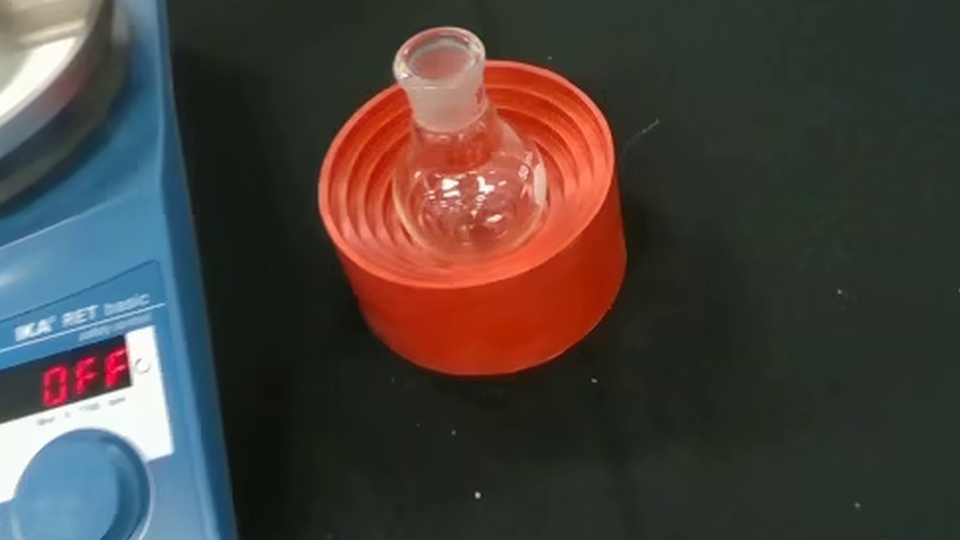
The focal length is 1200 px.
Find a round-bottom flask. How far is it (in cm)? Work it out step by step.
Pixel: (468, 158)
Endpoints: (405, 146), (535, 146)
Apparent size = 535 − 405 = 130 px
True size ≈ 4.0 cm
Depth = focal length × true size / apparent size = 1200 × 4.0 / 130 = 36.9 cm
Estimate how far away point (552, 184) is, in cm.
38.3
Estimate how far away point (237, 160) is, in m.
0.471
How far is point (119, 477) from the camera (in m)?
0.337
